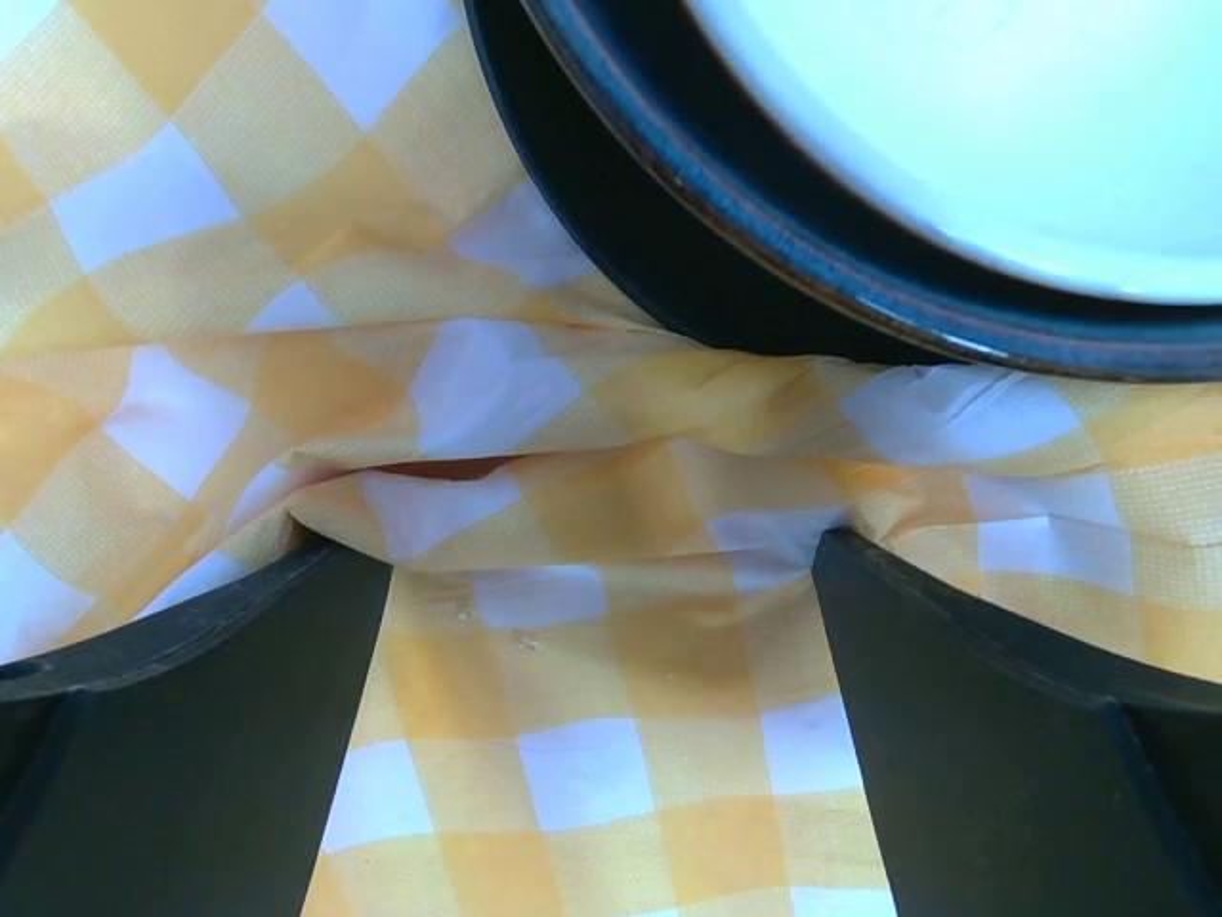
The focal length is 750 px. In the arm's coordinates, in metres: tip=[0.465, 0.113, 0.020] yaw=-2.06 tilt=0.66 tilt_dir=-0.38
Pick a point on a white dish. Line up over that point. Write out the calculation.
White dish: pixel (1037, 134)
Spot straight below the gripper: (599, 547)
Offset right in the picture ≈ 0.070 m
Offset up in the picture ≈ 0.075 m
Picture right, in the arm's axes = (cos(yaw), sin(yaw)) = (cos(-2.06), sin(-2.06)) = (-0.470, -0.883)
Picture up, in the arm's axes = (-sin(yaw), cos(yaw)) = (0.883, -0.470)
Move = offset right × picture right + offset up × picture up = 0.070 × (-0.470, -0.883) + 0.075 × (0.883, -0.470) = (0.033, -0.097) m
Goal = tip + move = (0.465, 0.113) + (0.033, -0.097) = (0.498, 0.016) m
Length of the move = √(0.033² + (-0.097)²) = 0.102 m
Already lined up (within 0.02 m)? 0.102 ≥ 0.02, so no
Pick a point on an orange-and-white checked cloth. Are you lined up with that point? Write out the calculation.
Orange-and-white checked cloth: pixel (291, 277)
Spot straight below the gripper: (599, 547)
Offset right in the picture ≈ -0.055 m
Offset up in the picture ≈ 0.052 m
Picture right, in the arm's axes = (cos(yaw), sin(yaw)) = (cos(-2.06), sin(-2.06)) = (-0.470, -0.883)
Picture up, in the arm's axes = (-sin(yaw), cos(yaw)) = (0.883, -0.470)
Move = offset right × picture right + offset up × picture up = -0.055 × (-0.470, -0.883) + 0.052 × (0.883, -0.470) = (0.072, 0.024) m
Goal = tip + move = (0.465, 0.113) + (0.072, 0.024) = (0.537, 0.137) m
Length of the move = √(0.072² + 0.024²) = 0.076 m
Lined up (within 0.02 m)? 0.076 ≥ 0.02, so no
